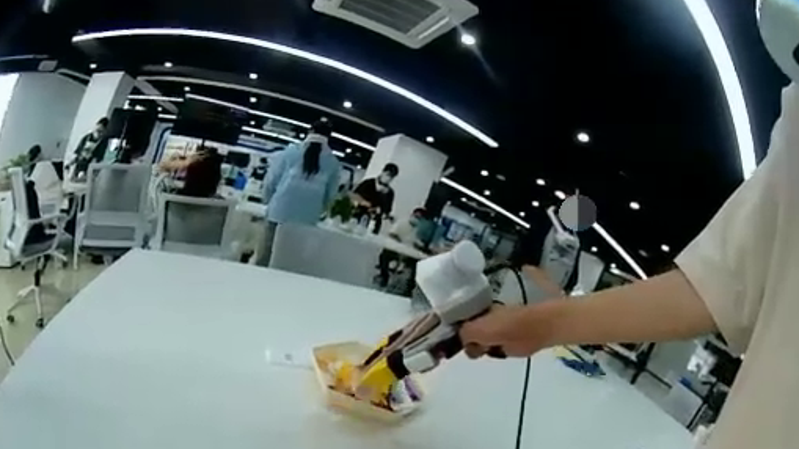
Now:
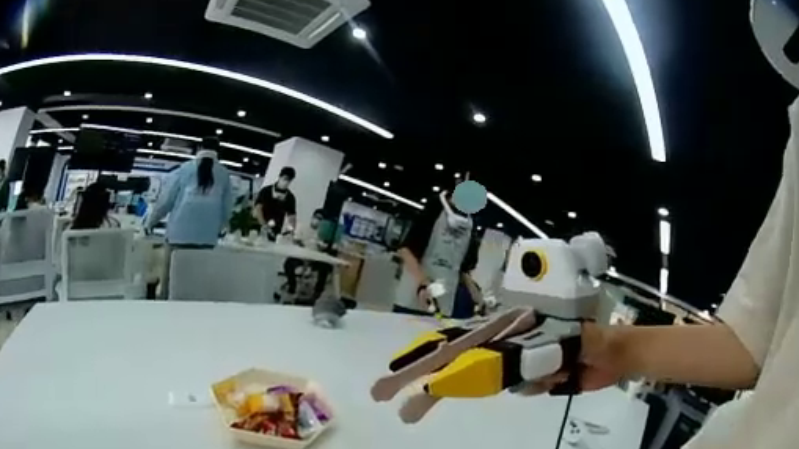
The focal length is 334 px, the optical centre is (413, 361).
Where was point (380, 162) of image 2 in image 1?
[483, 170]
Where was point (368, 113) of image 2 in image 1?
[474, 120]
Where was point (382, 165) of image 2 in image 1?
[484, 173]
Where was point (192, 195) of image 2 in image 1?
[296, 177]
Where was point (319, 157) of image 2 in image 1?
[422, 157]
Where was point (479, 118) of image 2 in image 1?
[583, 138]
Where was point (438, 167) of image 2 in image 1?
[540, 182]
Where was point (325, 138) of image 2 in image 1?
[430, 139]
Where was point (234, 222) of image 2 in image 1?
[336, 208]
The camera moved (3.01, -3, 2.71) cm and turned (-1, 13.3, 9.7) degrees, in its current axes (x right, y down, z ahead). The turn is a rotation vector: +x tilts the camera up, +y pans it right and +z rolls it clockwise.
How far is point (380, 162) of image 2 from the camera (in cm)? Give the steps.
In image 1: (483, 170)
Lens distortion: too large to triangulate
Depth ~ 523.7 cm
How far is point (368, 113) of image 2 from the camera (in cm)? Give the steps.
In image 1: (474, 120)
Lens distortion: too large to triangulate
Depth ~ 348.4 cm
